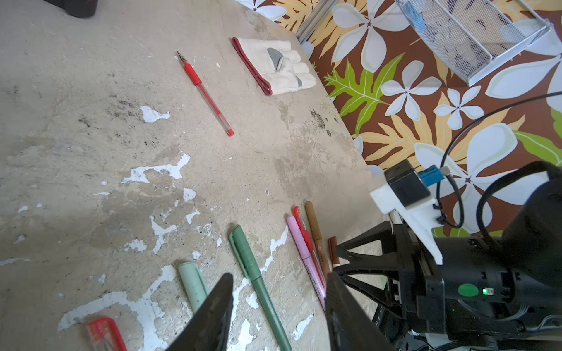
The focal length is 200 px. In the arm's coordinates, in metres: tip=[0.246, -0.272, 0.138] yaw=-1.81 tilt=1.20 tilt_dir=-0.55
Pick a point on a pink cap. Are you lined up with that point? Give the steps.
Pink cap: at (295, 232)
Spot straight below the gripper: (187, 306)
Offset right in the picture ≈ 0.127 m
Offset up in the picture ≈ 0.090 m
Picture right, in the arm's axes = (cos(yaw), sin(yaw)) = (cos(-1.81), sin(-1.81)) = (-0.237, -0.972)
Picture up, in the arm's axes = (-sin(yaw), cos(yaw)) = (0.972, -0.237)
Move = offset right · picture right + offset up · picture up = 0.127 · (-0.237, -0.972) + 0.090 · (0.972, -0.237) = (0.057, -0.145) m
Target = tip + move = (0.246, -0.272) + (0.057, -0.145) = (0.303, -0.417) m
Distance to move = √(0.057² + (-0.145)²) = 0.156 m
Lined up (within 0.02 m)? 0.156 ≥ 0.02, so no
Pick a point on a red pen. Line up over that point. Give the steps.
Red pen: at (188, 67)
Spot straight below the gripper: (187, 306)
Offset right in the picture ≈ -0.075 m
Offset up in the picture ≈ 0.267 m
Picture right, in the arm's axes = (cos(yaw), sin(yaw)) = (cos(-1.81), sin(-1.81)) = (-0.237, -0.972)
Picture up, in the arm's axes = (-sin(yaw), cos(yaw)) = (0.972, -0.237)
Move = offset right · picture right + offset up · picture up = -0.075 · (-0.237, -0.972) + 0.267 · (0.972, -0.237) = (0.277, 0.010) m
Target = tip + move = (0.246, -0.272) + (0.277, 0.010) = (0.523, -0.262) m
Distance to move = √(0.277² + 0.010²) = 0.277 m
Lined up before moving (within 0.02 m)? 0.277 ≥ 0.02, so no
